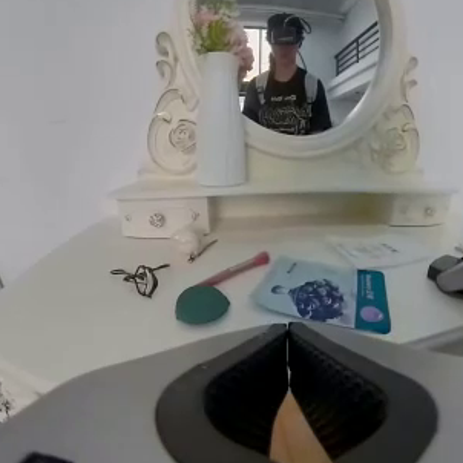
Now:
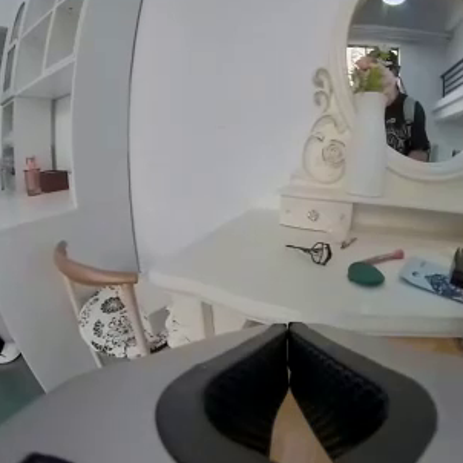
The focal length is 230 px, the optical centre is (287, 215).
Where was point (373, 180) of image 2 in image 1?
[228, 164]
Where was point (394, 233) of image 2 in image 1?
[267, 225]
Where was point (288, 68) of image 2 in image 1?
[127, 37]
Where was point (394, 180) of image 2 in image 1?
[263, 160]
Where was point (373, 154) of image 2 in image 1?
[225, 130]
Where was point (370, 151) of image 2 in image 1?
[221, 127]
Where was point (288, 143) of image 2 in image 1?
[130, 130]
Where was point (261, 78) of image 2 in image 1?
[96, 55]
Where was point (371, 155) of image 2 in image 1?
[223, 132]
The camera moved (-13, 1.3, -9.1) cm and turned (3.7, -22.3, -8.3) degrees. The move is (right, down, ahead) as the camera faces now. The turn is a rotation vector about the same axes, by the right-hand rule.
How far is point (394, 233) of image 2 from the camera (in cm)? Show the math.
In image 1: (267, 225)
Lens distortion: too large to triangulate
Estimated depth ≈ 55.1 cm
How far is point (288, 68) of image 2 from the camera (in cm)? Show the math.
In image 1: (127, 37)
Lens distortion: too large to triangulate
Estimated depth ≈ 58.8 cm
